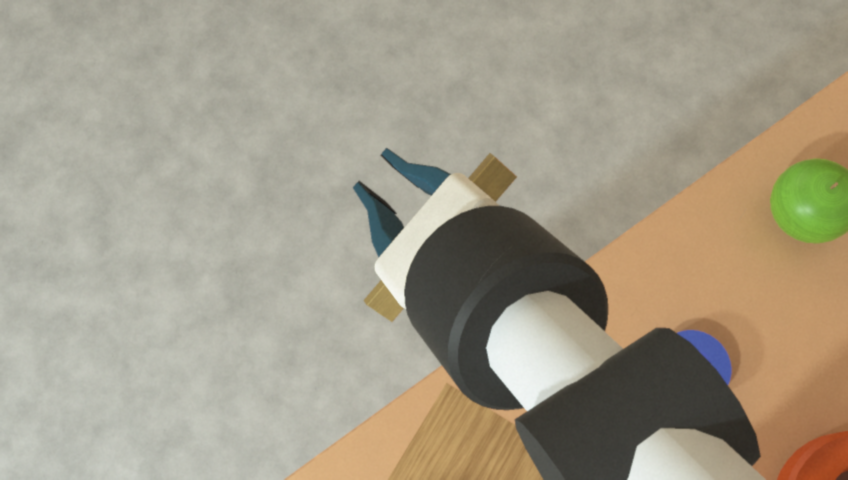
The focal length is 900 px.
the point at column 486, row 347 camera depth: 0.35 meters
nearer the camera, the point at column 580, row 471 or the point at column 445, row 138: The point at column 580, row 471
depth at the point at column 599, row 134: 1.78 meters
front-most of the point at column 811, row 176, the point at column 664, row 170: The point at column 811, row 176
